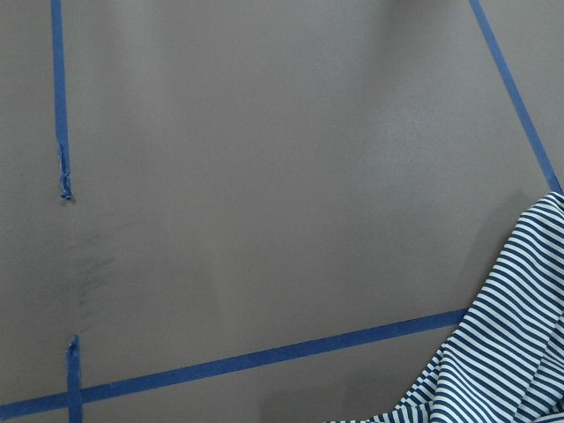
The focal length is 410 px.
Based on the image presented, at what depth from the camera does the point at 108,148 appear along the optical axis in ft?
1.131

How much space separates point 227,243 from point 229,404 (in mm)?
115

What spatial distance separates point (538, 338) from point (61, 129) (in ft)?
1.353

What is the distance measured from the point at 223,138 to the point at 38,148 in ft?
0.509

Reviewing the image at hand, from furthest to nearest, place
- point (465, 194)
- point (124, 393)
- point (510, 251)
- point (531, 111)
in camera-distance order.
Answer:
point (531, 111)
point (465, 194)
point (510, 251)
point (124, 393)

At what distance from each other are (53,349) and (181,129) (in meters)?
0.196

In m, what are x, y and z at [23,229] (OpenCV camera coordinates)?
(-0.204, 0.012, 0.323)

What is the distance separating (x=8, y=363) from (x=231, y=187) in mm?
207

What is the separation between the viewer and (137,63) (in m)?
0.370

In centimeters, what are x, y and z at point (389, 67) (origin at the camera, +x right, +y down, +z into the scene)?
(9.8, -13.3, 37.2)

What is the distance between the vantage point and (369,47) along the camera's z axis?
379 mm

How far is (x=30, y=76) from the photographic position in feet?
1.195

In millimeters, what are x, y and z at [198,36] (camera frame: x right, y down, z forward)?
(-78, -165, 380)

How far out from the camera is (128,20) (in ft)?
1.259

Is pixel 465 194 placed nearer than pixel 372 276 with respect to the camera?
No

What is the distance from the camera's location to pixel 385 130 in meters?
0.354

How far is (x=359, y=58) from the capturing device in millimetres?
375

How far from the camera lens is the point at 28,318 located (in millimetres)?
303

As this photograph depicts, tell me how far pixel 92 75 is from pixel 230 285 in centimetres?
22.7

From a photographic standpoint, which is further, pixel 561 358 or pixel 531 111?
pixel 531 111

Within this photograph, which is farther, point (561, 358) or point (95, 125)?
point (95, 125)

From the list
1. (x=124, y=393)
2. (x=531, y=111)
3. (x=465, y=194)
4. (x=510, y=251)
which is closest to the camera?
(x=124, y=393)

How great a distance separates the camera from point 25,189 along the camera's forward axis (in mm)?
333
